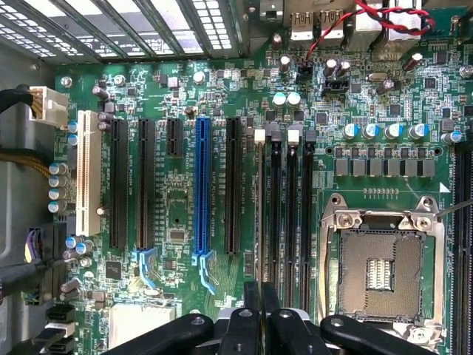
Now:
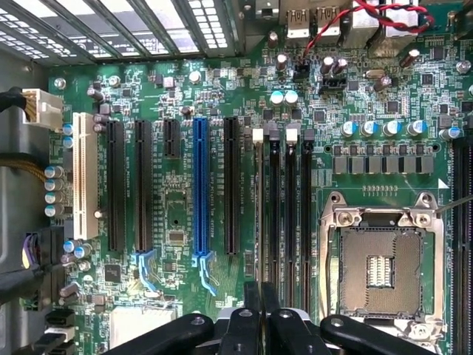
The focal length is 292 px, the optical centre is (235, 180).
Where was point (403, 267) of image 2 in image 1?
[403, 270]
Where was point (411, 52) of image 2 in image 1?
[414, 56]
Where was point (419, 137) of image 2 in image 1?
[421, 140]
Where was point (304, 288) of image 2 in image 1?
[303, 289]
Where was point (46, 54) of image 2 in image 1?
[53, 52]
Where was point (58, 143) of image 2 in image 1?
[63, 141]
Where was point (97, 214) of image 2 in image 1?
[99, 211]
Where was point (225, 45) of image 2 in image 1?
[229, 46]
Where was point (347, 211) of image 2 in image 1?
[348, 213]
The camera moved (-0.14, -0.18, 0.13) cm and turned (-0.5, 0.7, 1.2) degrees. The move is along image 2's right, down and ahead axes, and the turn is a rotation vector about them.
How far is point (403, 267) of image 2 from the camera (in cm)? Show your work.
Same point in image 1: (403, 270)
Lens distortion: small
Without the rotation = (403, 270) rotated by (0.5, -0.7, -1.2) degrees = (400, 263)
Parallax in y = 263 - 267 = -4 px, too small to triangulate
Depth ~ 18.5 cm
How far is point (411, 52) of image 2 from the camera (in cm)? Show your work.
Same point in image 1: (414, 56)
Lens distortion: small
Without the rotation = (414, 56) rotated by (0.5, -0.7, -1.2) degrees = (407, 50)
Parallax in x = 407 - 411 = -4 px, too small to triangulate
Depth ~ 17.3 cm
